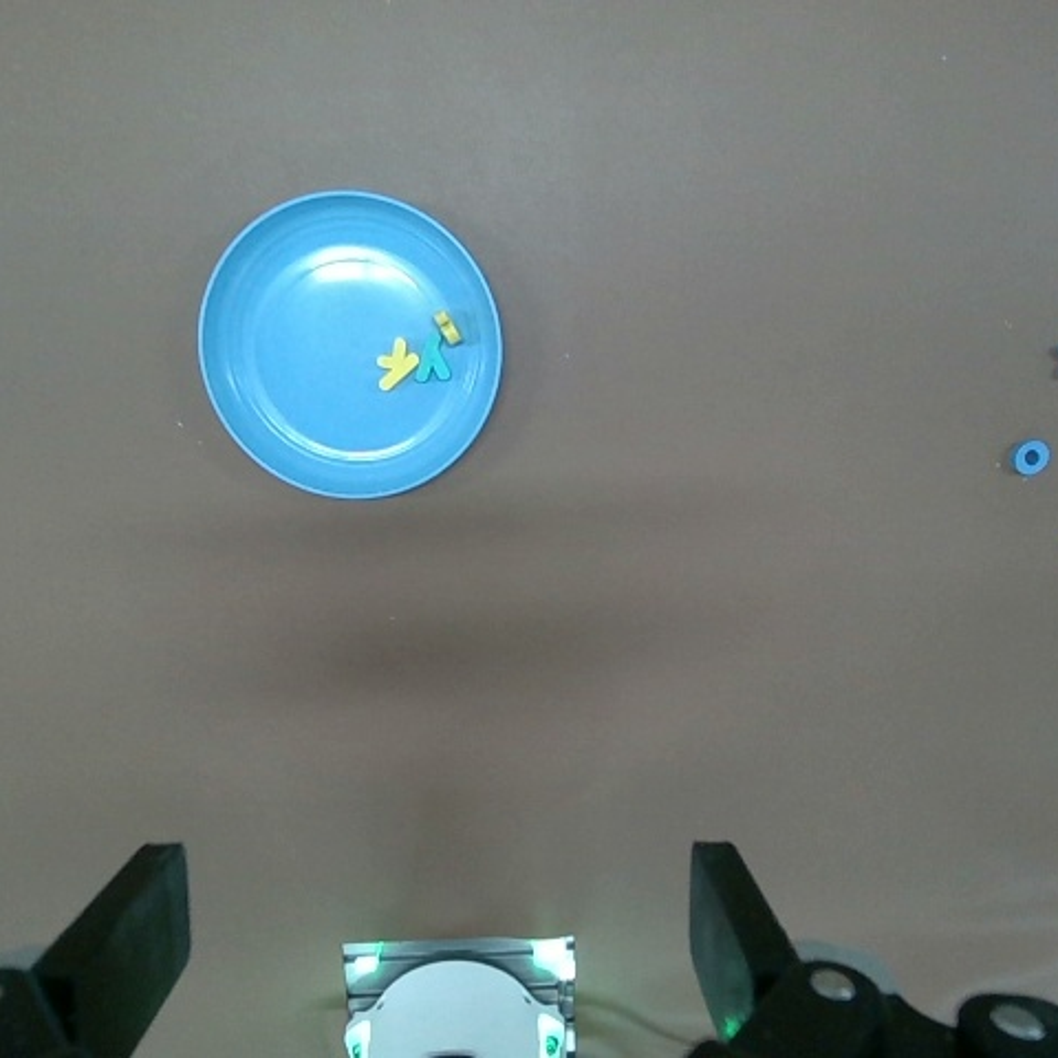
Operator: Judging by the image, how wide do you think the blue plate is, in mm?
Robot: 199 millimeters.
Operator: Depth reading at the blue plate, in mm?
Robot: 581 millimeters.
